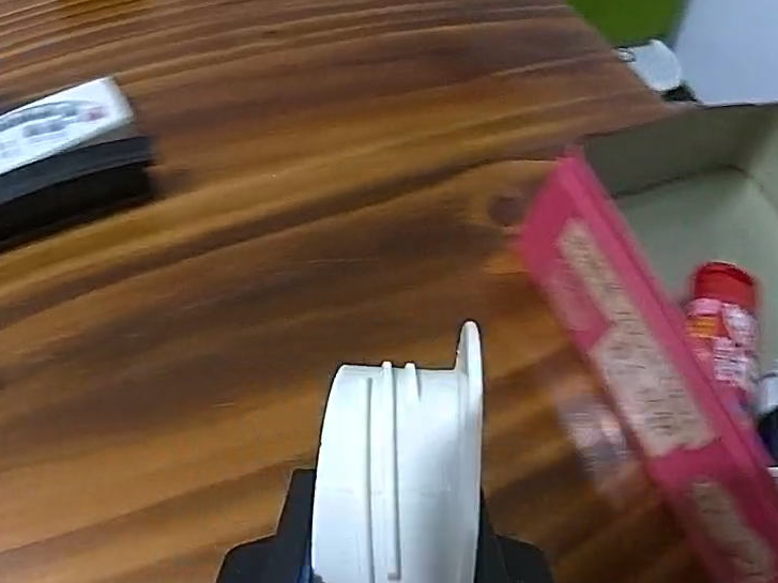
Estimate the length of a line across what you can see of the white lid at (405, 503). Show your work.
True size ≈ 2.3 cm
Edges: (314, 499), (479, 508)
Size in the image = √((479 - 314)² + (508 - 499)²) = 165 px
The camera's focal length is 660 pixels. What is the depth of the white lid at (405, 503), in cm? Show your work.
Depth = focal length × true size / size in the image = 660 × 2.3 / 165 = 9.2 cm
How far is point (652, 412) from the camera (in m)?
0.219
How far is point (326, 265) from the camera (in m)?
0.254
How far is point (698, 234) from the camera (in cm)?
29.7
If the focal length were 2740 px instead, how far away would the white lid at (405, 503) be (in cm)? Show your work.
Depth = focal length × true size / size in the image = 2740 × 2.3 / 165 = 38.2 cm
